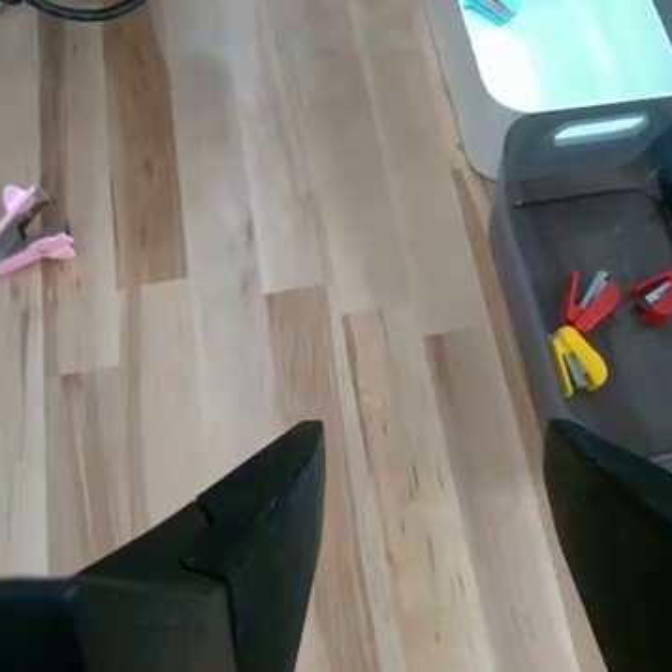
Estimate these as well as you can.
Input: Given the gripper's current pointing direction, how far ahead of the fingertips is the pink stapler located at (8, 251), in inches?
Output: 10.3 inches
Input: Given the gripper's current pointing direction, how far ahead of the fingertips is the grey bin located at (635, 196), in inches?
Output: 12.6 inches
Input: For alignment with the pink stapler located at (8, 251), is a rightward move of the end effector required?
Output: no
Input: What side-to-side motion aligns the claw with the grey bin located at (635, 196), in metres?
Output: right: 0.156 metres
